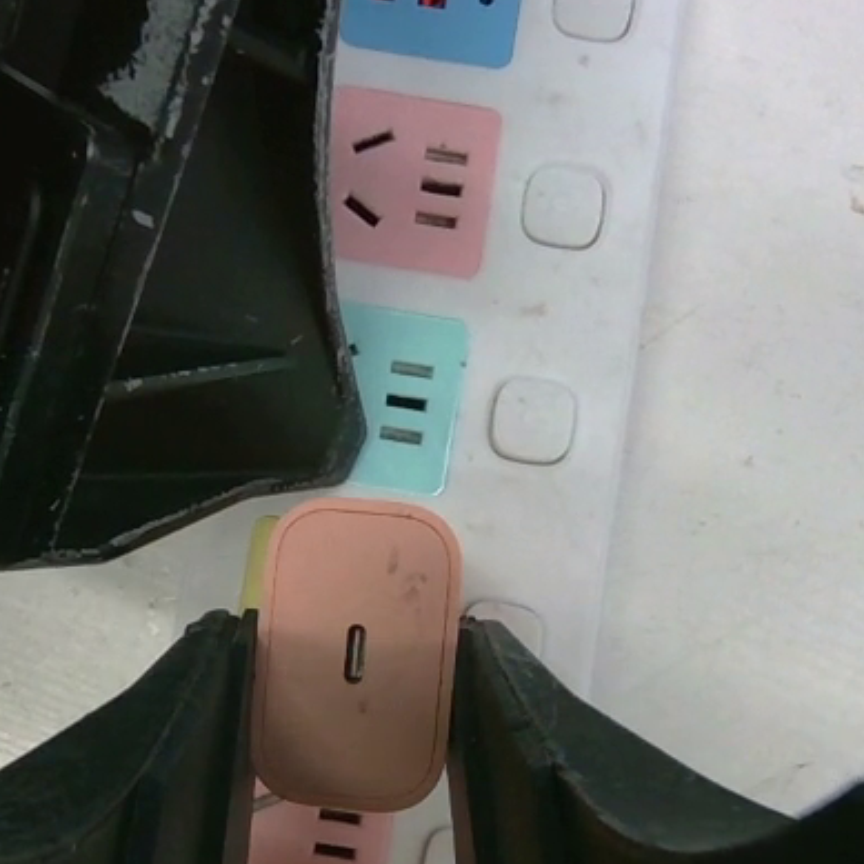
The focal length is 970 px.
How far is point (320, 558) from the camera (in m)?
0.131
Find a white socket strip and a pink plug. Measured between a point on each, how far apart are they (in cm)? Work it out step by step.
White socket strip: at (611, 316), depth ≈ 18.2 cm
Pink plug: at (356, 571), depth ≈ 13.1 cm
Gap across the image ≈ 6.6 cm
Depth gap = 18.2 - 13.1 = 5.1 cm
Total distance = sqrt(gap across the image^2 + depth gap^2) = sqrt(6.6^2 + 5.1^2) = 8.3 cm
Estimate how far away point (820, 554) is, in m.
0.210
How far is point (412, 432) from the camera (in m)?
0.180
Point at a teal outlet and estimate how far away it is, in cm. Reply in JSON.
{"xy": [405, 400], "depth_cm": 18.0}
